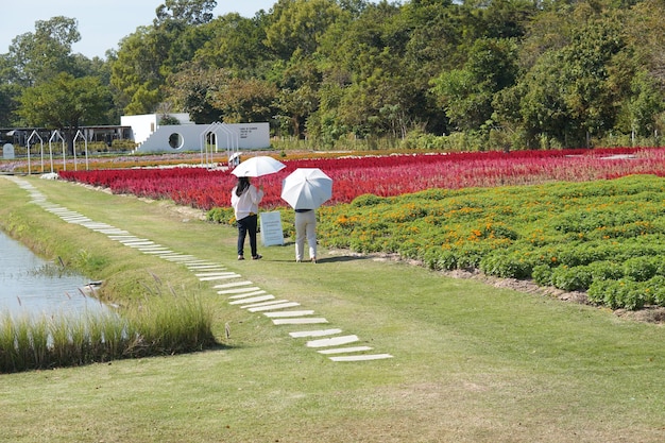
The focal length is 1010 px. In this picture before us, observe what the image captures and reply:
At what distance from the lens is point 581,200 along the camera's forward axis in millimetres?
19641

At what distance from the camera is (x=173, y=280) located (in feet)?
47.3

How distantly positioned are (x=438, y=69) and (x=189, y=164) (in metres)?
20.2

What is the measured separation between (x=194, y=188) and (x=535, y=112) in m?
24.9

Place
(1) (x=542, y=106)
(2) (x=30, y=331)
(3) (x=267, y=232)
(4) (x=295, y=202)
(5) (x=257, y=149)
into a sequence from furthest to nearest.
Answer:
(5) (x=257, y=149) → (1) (x=542, y=106) → (3) (x=267, y=232) → (4) (x=295, y=202) → (2) (x=30, y=331)

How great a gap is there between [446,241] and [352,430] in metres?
9.08

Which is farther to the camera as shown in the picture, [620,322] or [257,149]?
[257,149]

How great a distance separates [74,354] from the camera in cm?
938

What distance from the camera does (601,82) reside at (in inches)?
1849

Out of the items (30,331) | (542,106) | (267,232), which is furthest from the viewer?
(542,106)

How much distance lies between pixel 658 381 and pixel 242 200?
9.16 meters

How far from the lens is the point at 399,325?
10.3m

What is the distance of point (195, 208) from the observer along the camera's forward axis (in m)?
26.0

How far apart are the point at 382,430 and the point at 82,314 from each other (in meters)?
4.65

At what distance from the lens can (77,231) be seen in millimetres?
22141

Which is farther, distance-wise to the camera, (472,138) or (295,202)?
(472,138)

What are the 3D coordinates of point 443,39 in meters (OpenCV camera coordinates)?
(7.62, -12.46, 69.44)

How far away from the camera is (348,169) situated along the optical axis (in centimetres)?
3200

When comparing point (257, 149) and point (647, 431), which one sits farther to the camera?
point (257, 149)

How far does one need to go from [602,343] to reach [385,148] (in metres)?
55.3

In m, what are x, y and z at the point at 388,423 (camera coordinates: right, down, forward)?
(0.36, 1.29, 6.48)

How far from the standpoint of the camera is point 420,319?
35.6ft

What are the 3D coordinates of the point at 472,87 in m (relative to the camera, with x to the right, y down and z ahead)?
(7.97, -7.63, 57.72)
